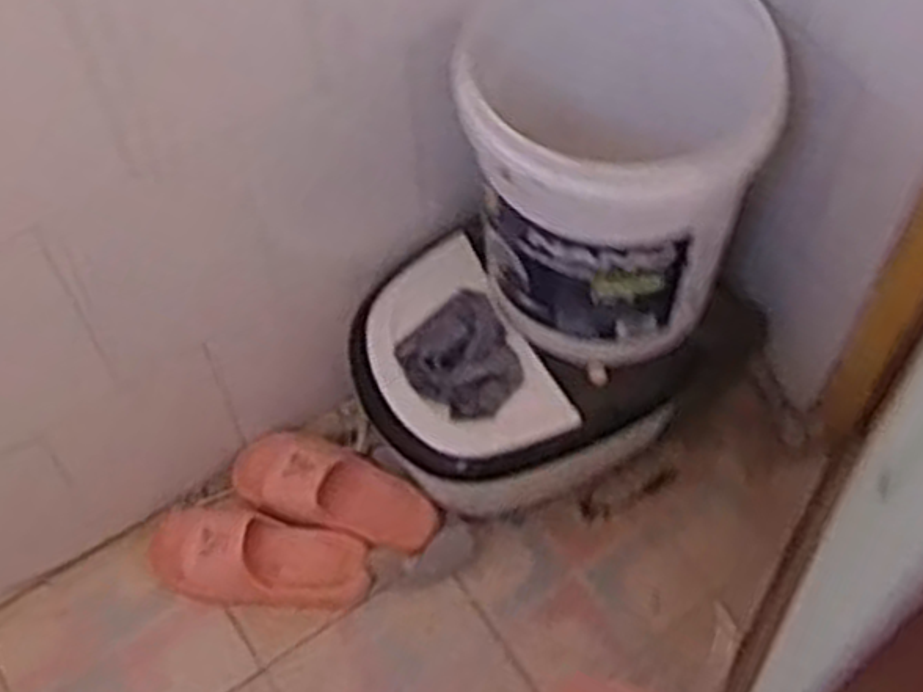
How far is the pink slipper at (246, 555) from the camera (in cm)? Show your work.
Edges: (149, 549), (368, 561)
Actual span across the line of sight ≈ 28.3 cm
Span in the image = √((368 − 149)² + (561 − 549)²) = 219 px
Focal length ≈ 1180 px
Depth = focal length × actual span / span in the image = 1180 × 28.3 / 219 = 152.5 cm
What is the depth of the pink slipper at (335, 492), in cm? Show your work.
Edges: (239, 455), (439, 528)
Actual span across the line of sight ≈ 28.2 cm
Span in the image = √((439 − 239)² + (528 − 455)²) = 213 px
Depth = focal length × actual span / span in the image = 1180 × 28.2 / 213 = 156.2 cm
